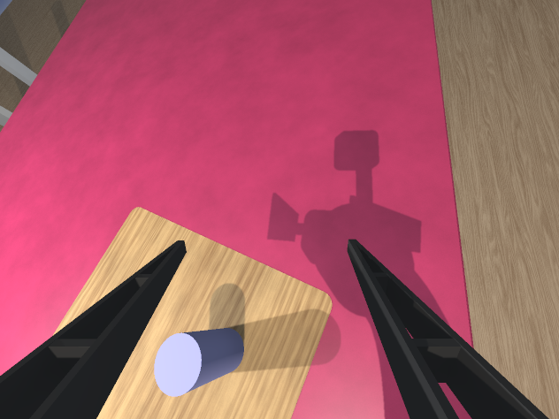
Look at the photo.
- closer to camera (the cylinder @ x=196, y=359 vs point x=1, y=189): the cylinder @ x=196, y=359
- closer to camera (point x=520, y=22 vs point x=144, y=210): point x=144, y=210
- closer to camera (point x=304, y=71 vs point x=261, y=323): point x=261, y=323
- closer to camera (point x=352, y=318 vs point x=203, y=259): point x=352, y=318
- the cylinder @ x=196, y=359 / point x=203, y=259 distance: 0.126 meters
